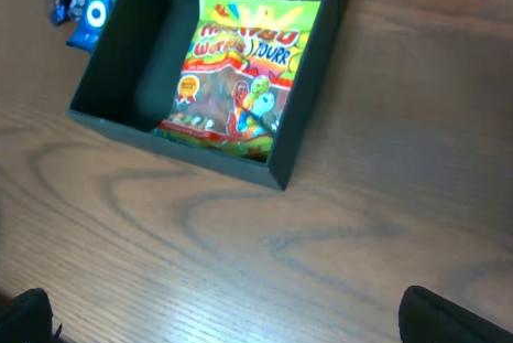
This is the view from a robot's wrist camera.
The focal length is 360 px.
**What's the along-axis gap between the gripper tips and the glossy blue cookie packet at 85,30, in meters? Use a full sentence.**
The forward distance from the fingertips along the gripper's axis to the glossy blue cookie packet at 85,30 is 0.362 meters.

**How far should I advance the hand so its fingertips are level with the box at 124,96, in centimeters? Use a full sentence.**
Projected onto the approach axis, the distance from the fingertips to the box at 124,96 comes to 31.9 centimeters.

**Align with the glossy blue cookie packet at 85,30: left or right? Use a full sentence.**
Relative to the end effector, the glossy blue cookie packet at 85,30 falls on the left.

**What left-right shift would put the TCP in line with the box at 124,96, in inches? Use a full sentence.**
Taken left-right from the claw, the box at 124,96 is located 4.2 inches to the left.

